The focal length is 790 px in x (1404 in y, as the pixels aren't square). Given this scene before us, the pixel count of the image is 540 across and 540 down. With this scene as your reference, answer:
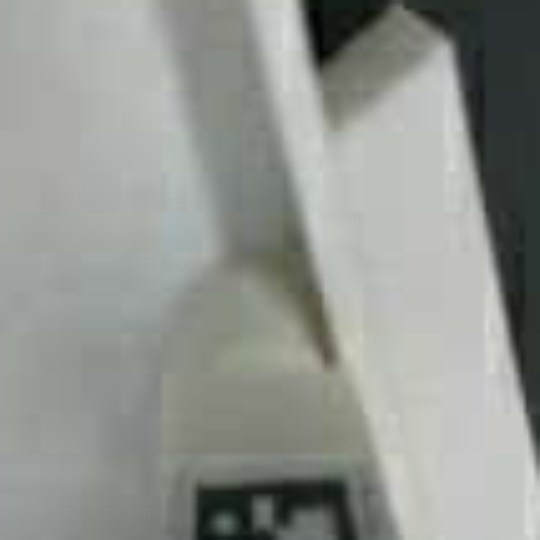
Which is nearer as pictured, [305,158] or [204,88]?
[305,158]

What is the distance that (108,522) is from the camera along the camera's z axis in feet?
0.53

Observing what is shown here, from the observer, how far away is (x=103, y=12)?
14.4cm

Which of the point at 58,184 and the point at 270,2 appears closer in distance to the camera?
the point at 270,2

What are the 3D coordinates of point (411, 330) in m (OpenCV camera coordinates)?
(0.024, 0.006, 0.133)

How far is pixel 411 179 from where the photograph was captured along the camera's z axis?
12.9 cm

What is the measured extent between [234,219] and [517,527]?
6.1 cm

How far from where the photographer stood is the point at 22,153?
14.6 centimetres

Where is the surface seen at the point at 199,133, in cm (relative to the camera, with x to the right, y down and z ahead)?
(-1.3, -1.4, 15.0)

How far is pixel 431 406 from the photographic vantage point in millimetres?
136

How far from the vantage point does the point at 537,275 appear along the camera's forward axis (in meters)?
0.17

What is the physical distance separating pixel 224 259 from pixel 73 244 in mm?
29

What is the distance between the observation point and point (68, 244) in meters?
0.15

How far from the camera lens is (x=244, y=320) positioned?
140 mm

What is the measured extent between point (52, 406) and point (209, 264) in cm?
3.5

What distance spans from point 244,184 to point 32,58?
0.04m

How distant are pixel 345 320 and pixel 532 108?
2.20 inches

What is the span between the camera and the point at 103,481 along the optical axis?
159 mm

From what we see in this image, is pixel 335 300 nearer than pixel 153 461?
Yes

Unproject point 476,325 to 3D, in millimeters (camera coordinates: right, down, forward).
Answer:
(35, 5, 134)

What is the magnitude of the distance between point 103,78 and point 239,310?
0.03 m
